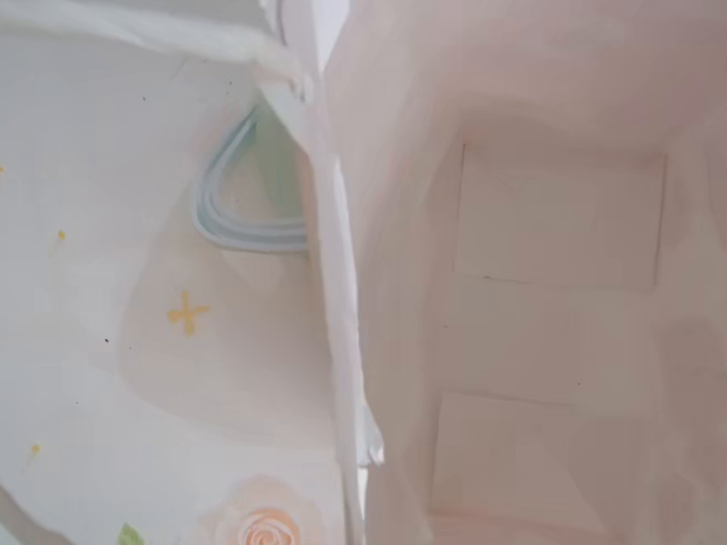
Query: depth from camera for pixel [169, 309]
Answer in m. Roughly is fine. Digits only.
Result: 0.32
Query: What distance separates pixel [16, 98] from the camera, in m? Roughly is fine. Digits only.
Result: 0.32
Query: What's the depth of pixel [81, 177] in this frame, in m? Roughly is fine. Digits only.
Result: 0.32
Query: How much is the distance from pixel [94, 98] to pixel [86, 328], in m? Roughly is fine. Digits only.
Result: 0.12
